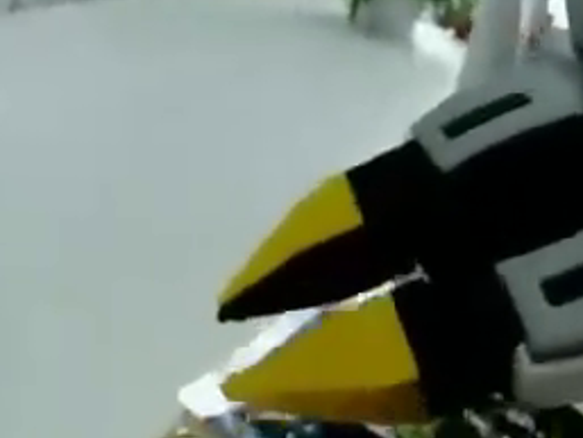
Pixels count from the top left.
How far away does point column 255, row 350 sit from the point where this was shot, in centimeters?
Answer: approximately 18 cm
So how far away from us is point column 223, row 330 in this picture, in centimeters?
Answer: approximately 19 cm
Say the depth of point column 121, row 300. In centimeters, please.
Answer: approximately 19 cm
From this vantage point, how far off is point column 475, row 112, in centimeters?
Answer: approximately 12 cm
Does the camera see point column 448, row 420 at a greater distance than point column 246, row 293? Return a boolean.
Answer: true
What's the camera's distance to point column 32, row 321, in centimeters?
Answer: approximately 17 cm
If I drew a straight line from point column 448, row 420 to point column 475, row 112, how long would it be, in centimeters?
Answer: approximately 11 cm
